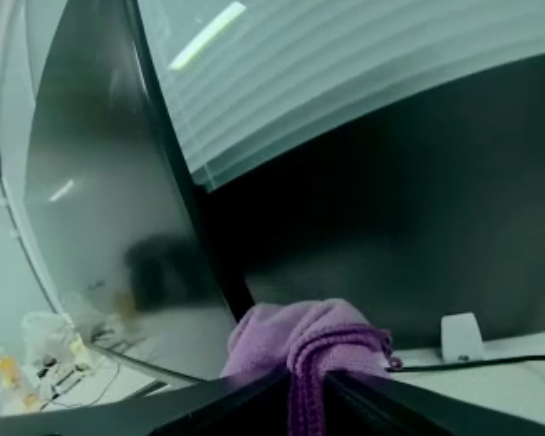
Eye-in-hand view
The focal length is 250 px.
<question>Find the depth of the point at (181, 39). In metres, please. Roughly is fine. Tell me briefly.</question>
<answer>The point at (181, 39) sits 0.33 m from the camera.</answer>
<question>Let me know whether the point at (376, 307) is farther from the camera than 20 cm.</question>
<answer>Yes.</answer>
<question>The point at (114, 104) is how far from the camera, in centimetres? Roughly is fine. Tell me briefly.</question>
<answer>The distance from the camera to the point at (114, 104) is 13 cm.</answer>
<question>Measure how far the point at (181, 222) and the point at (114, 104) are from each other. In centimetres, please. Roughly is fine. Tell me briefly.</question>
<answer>The 3D distance between the point at (181, 222) and the point at (114, 104) comes to 8 cm.</answer>
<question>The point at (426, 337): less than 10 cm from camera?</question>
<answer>No.</answer>
